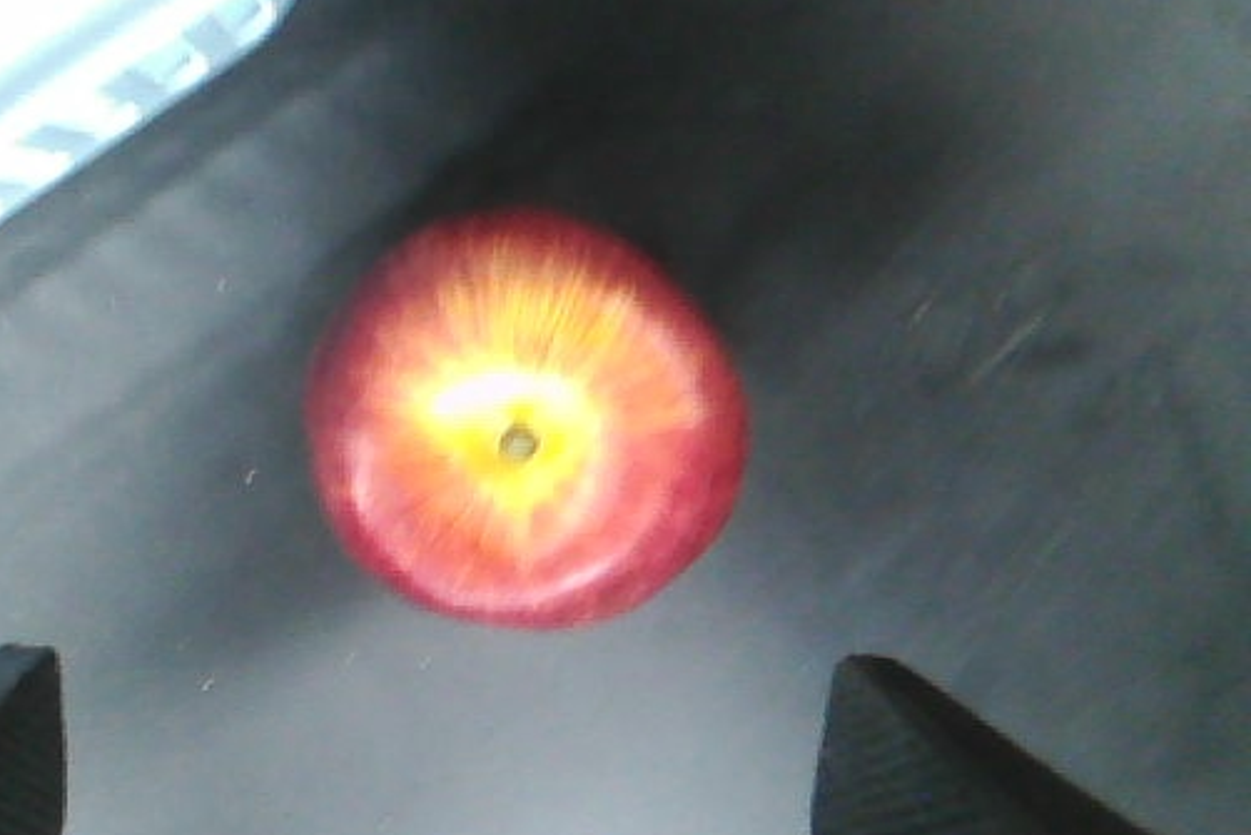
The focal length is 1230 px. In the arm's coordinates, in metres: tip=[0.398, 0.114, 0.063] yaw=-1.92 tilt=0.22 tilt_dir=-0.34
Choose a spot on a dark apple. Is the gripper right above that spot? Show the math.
Dark apple: pixel (529, 410)
Spot straight below the gripper: (452, 533)
Error right in the image ~ 0.012 m
Error up in the image ~ 0.022 m
Image right, in the arm's axes = (cos(yaw), sin(yaw)) = (cos(-1.92), sin(-1.92)) = (-0.342, -0.940)
Image up, in the arm's axes = (-sin(yaw), cos(yaw)) = (0.940, -0.342)
Move = error right * image right + error up * image up = 0.012 * (-0.342, -0.940) + 0.022 * (0.940, -0.342) = (0.017, -0.019) m
Goal = tip + move = (0.398, 0.114) + (0.017, -0.019) = (0.415, 0.095) m
Length of the move = sqrt(0.017**2 + (-0.019)**2) = 0.025 m
Lined up (within 0.02 m)? 0.025 >= 0.02, so no
